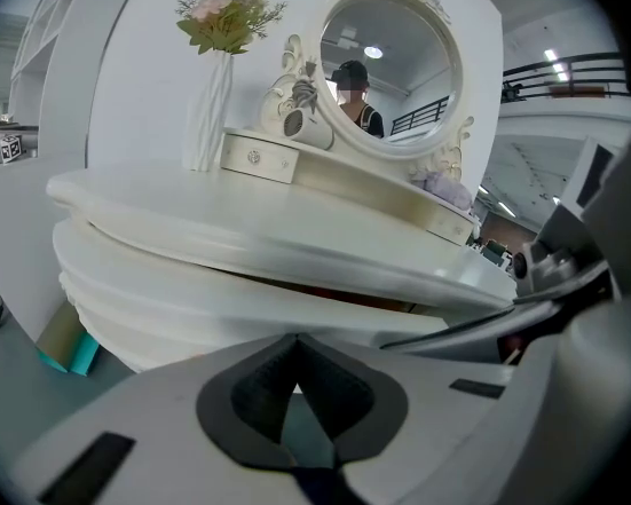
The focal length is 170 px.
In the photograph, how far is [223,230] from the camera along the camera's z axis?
0.096 metres

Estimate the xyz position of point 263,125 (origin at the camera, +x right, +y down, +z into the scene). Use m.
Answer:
(-0.126, -0.332, 0.369)

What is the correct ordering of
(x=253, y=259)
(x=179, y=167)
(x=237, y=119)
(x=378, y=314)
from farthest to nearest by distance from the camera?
(x=237, y=119) > (x=179, y=167) > (x=378, y=314) > (x=253, y=259)

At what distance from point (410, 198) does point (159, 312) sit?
54.5 centimetres

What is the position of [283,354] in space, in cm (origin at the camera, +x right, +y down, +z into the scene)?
(-1.7, 5.7, 8.8)

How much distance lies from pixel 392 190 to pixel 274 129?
1.154ft

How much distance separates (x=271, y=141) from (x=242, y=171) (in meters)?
0.089

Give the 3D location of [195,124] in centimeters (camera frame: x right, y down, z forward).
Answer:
(-17.6, -19.5, 18.2)

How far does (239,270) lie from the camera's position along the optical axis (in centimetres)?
11.1

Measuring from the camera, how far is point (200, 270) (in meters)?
0.110

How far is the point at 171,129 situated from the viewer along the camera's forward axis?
34.5 centimetres

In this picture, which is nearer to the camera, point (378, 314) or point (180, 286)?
point (180, 286)

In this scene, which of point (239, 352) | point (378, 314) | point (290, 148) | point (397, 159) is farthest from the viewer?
point (397, 159)

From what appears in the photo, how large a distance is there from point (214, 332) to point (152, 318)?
4.7 cm

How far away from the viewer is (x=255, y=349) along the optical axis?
8.6 cm

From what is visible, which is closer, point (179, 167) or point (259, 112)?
point (179, 167)

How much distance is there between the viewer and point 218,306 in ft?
0.334

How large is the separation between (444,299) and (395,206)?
0.383 meters

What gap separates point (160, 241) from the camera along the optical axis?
0.084 metres

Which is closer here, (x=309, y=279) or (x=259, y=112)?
(x=309, y=279)

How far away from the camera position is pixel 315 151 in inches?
12.71

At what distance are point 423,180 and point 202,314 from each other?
0.533m

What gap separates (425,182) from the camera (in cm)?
40.1
